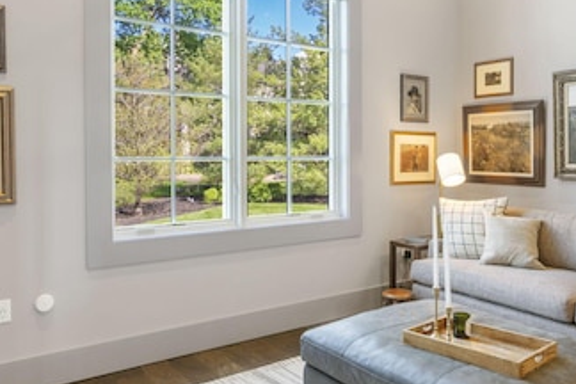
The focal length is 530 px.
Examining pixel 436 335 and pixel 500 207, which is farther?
pixel 500 207

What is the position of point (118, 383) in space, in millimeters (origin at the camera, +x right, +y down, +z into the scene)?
(-956, 1078, 3184)

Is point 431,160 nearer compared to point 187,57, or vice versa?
point 187,57

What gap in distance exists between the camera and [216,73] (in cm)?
369

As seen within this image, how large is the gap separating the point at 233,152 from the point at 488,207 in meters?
2.00

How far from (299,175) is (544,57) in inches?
87.1

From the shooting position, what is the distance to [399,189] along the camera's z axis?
4.56m

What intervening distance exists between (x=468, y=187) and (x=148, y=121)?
2.95m

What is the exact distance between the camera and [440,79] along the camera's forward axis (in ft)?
15.4

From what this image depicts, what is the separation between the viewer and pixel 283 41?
397 cm

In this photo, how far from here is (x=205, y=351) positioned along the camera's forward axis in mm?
3620

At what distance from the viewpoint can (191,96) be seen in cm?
360

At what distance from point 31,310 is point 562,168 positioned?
379cm

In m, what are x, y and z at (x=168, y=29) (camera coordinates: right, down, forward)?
(-0.78, -1.08, 3.49)

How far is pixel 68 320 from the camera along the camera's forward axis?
318cm

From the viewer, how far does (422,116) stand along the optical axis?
15.1ft

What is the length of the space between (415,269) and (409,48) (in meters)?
1.89

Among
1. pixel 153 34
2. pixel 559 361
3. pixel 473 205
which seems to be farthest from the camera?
pixel 473 205

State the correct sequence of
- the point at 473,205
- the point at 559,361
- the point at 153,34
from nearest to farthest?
the point at 559,361 < the point at 153,34 < the point at 473,205

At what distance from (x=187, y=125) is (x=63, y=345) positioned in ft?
4.96

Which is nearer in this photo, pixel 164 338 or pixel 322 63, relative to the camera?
pixel 164 338

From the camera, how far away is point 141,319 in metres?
3.41

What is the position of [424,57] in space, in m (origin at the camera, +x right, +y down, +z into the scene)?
(1.22, -1.20, 4.57)
